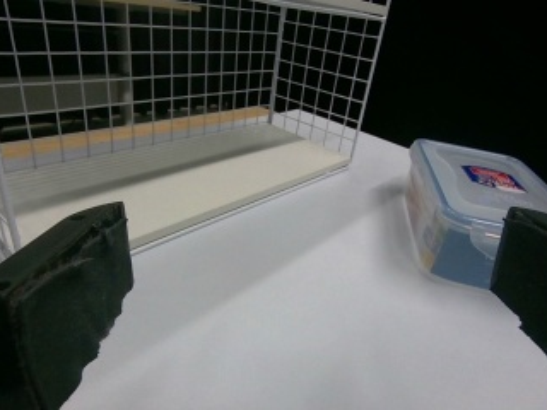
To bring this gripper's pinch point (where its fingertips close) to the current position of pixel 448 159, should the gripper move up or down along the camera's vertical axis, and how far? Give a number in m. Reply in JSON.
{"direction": "up", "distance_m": 0.056}

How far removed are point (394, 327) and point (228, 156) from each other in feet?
0.914

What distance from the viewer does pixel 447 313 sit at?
27.9 cm

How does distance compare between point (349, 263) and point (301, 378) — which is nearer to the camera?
point (301, 378)

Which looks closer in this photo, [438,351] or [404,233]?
[438,351]

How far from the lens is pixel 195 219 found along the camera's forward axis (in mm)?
332

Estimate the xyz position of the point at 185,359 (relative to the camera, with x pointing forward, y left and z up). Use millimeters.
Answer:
(214, 51, -90)

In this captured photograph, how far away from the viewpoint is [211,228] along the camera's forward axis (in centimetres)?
33.8

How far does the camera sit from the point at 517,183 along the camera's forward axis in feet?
1.183

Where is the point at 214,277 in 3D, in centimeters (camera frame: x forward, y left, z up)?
(28.0, 4.4, -5.5)

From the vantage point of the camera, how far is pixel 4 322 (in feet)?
0.174

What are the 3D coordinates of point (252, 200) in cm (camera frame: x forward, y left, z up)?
(38.2, 2.2, 0.4)

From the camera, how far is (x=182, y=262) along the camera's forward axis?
291mm

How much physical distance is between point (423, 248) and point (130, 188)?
0.905ft

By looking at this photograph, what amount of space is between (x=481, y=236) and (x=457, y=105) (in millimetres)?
450

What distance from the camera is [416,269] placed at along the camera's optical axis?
0.323 metres

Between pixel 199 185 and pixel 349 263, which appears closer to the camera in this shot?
pixel 349 263

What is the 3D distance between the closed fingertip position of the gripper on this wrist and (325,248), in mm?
225

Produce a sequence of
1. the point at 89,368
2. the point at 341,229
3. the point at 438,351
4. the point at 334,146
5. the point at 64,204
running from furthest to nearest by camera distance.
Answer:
the point at 334,146
the point at 341,229
the point at 64,204
the point at 438,351
the point at 89,368

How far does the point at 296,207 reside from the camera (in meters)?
0.392

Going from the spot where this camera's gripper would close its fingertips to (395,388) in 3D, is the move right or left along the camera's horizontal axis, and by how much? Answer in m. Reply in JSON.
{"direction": "right", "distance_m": 0.061}

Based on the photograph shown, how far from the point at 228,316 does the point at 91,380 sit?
86mm

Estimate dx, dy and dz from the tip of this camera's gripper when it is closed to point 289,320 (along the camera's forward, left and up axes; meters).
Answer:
(0.139, 0.000, -0.071)

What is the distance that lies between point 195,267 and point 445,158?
28.8 cm

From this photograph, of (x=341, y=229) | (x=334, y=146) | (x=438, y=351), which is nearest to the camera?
(x=438, y=351)

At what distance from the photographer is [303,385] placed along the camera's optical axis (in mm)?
210

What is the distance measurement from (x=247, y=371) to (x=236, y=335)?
1.05 inches
